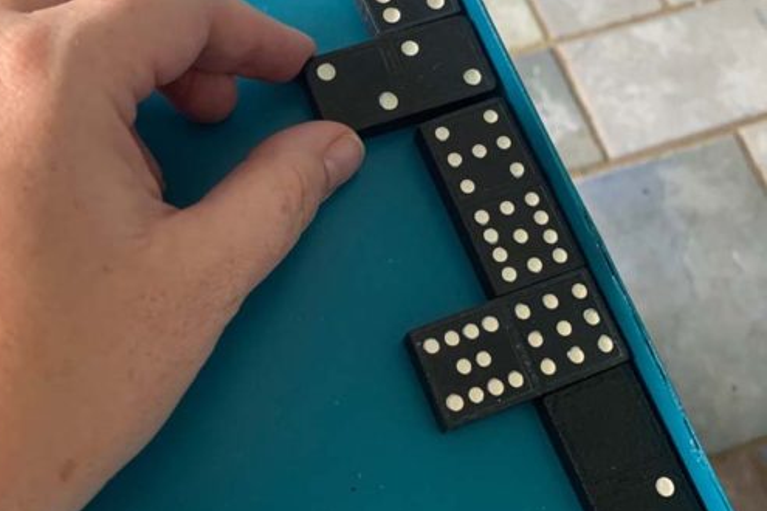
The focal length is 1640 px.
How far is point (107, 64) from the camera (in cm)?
32.9
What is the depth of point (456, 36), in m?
0.38
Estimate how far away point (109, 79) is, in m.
0.33
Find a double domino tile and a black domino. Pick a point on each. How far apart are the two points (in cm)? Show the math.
Double domino tile: at (515, 349), depth ~ 35.1 cm
Black domino: at (632, 483), depth ~ 34.2 cm
Offset in the image plane ~ 3.6 cm
Depth offset = 35.1 - 34.2 = 0.9 cm
Distance = sqrt(offset in the image plane**2 + depth offset**2) = sqrt(3.6**2 + 0.9**2) = 3.7 cm
